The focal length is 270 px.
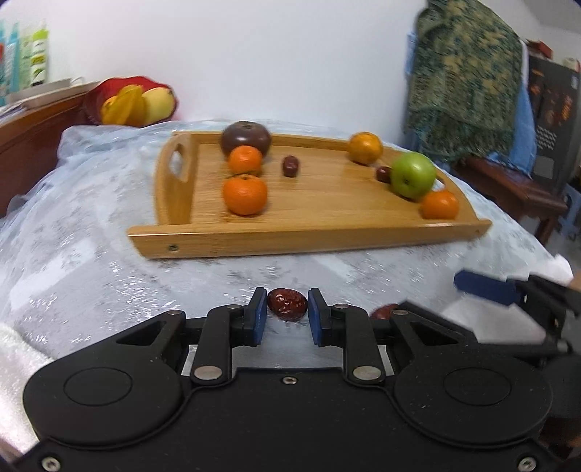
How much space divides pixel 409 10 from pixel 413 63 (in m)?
0.198

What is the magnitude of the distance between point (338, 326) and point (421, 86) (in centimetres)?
86.9

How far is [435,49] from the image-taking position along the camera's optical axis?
63.1cm

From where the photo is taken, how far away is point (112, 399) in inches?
1.66

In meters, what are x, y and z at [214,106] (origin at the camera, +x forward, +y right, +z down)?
(0.656, -0.199, -0.328)

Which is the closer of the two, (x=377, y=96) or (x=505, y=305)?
(x=505, y=305)

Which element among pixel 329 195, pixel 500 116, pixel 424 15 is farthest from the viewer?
pixel 500 116

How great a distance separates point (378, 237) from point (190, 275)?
6.06 inches

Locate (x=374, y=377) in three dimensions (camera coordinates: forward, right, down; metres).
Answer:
(0.057, 0.021, 0.037)

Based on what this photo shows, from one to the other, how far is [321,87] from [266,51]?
0.624 ft

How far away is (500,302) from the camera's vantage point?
0.443 feet

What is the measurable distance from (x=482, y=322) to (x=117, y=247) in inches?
11.79

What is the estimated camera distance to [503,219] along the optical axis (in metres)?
0.380

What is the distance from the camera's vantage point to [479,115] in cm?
70.9

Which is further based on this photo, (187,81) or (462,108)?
(462,108)

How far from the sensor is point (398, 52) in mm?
674

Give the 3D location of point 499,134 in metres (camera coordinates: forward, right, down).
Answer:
(0.766, 0.813, -0.362)

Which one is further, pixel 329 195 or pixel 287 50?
pixel 287 50

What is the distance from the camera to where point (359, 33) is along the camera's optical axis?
62.2 cm

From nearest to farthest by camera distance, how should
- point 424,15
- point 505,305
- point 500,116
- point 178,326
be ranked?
point 178,326
point 505,305
point 424,15
point 500,116

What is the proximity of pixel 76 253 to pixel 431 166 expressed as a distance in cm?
37.7

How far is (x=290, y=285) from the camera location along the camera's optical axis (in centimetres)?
18.6

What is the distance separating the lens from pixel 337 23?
0.593 m
